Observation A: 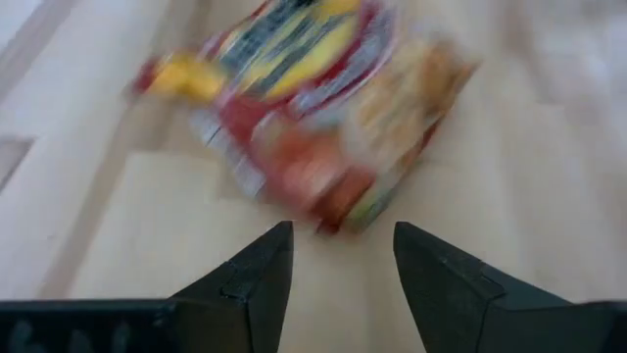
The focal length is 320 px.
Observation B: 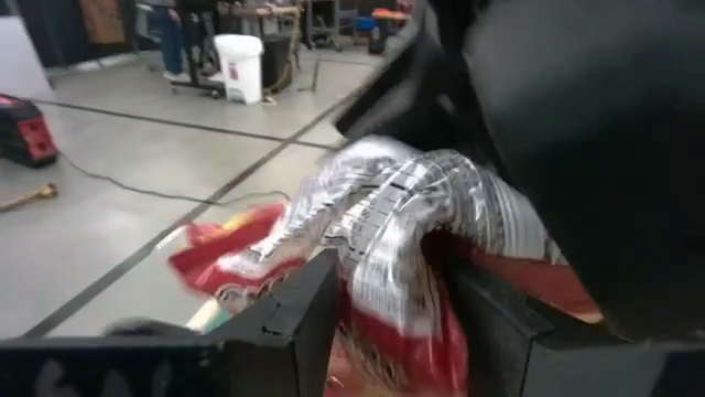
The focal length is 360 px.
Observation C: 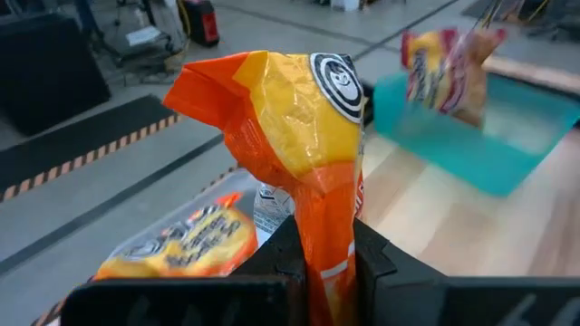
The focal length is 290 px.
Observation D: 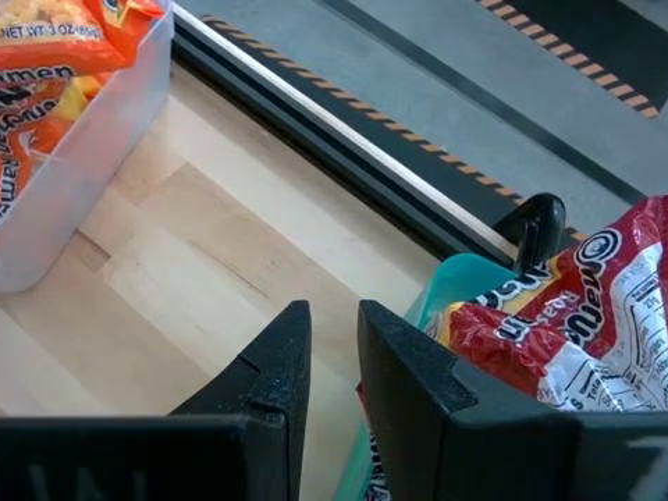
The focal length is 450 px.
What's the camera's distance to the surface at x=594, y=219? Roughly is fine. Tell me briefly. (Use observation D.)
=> Approximately 139 cm.
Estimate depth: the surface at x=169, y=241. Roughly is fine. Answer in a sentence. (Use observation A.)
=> I'd estimate 12 cm.
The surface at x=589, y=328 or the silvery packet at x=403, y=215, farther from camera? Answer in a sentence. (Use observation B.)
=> That would be the silvery packet at x=403, y=215.
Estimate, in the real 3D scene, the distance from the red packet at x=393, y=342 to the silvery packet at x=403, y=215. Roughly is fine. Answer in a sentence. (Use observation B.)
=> That's roughly 3 cm.
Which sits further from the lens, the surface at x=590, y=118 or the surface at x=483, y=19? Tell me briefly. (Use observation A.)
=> Farther: the surface at x=483, y=19
